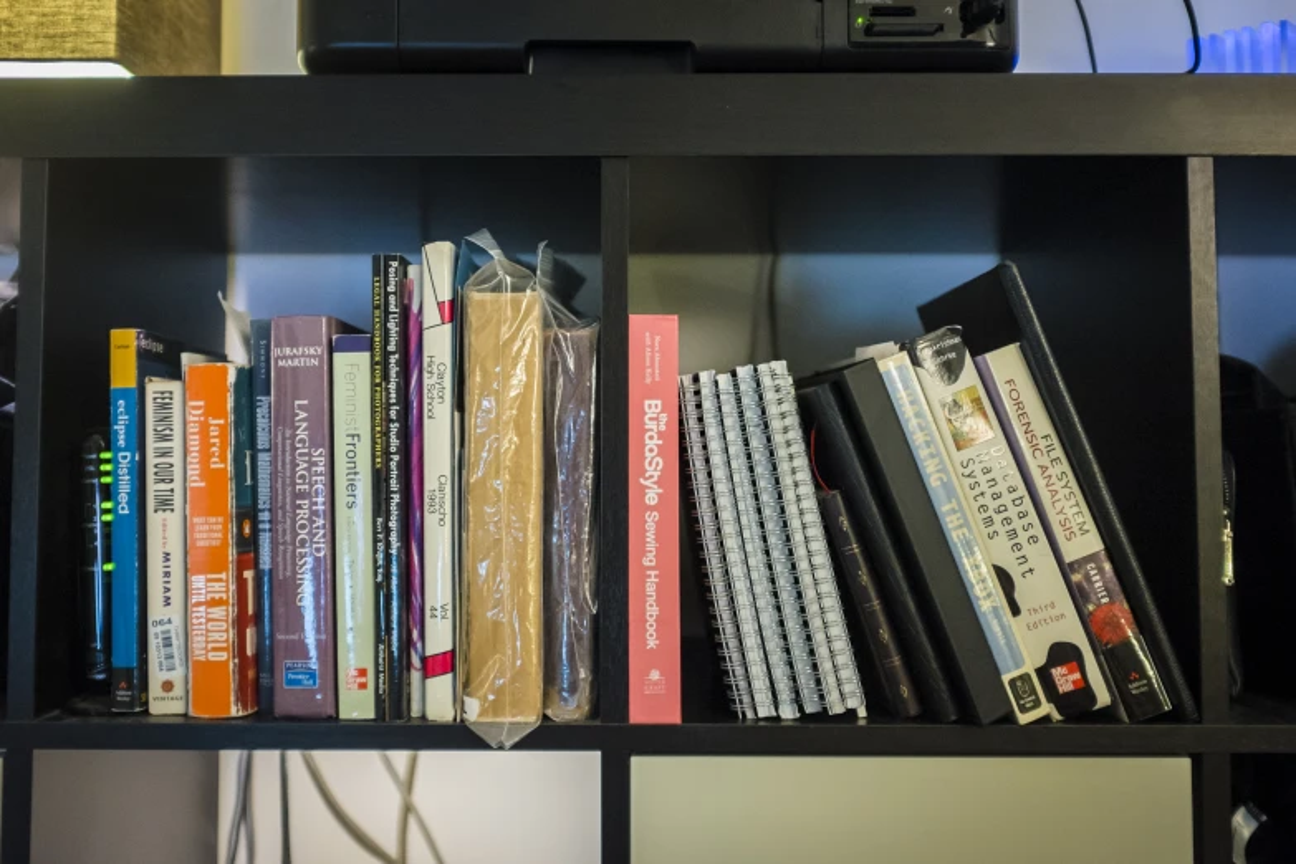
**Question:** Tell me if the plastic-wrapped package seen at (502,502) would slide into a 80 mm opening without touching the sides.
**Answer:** Yes.

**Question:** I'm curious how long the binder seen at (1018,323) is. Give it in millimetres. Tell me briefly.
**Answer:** The length of the binder seen at (1018,323) is about 307 mm.

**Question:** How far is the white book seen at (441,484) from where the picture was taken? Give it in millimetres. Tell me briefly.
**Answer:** The white book seen at (441,484) sits 665 mm from the camera.

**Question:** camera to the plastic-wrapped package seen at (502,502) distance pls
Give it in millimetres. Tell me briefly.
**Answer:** In camera coordinates, the plastic-wrapped package seen at (502,502) has a depth of 661 mm.

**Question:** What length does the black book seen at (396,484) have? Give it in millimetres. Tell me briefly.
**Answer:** Taking its longest dimension, the black book seen at (396,484) measures about 278 mm.

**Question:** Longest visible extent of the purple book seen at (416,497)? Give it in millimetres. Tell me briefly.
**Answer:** From one end to the other, the purple book seen at (416,497) is roughly 268 mm.

